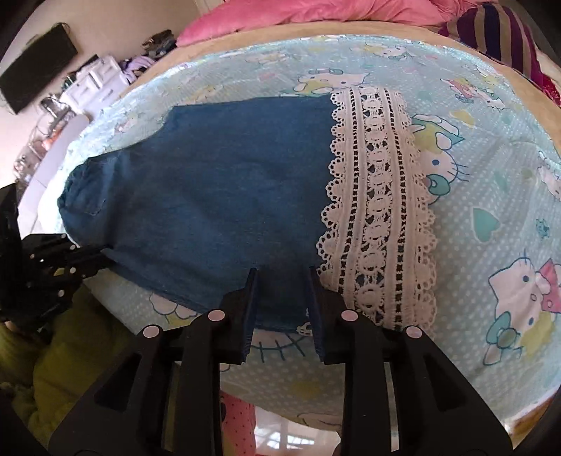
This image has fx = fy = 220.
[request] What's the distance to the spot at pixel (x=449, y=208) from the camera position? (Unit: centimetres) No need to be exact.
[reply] 11 centimetres
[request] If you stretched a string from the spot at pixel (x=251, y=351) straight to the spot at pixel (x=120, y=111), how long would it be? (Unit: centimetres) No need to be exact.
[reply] 79 centimetres
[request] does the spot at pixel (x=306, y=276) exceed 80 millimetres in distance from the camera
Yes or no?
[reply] yes
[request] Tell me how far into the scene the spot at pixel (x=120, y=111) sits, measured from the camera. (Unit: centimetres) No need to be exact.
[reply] 50 centimetres
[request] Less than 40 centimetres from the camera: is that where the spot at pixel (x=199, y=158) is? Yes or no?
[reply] yes
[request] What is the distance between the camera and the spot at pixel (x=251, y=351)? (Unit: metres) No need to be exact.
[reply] 0.11 metres
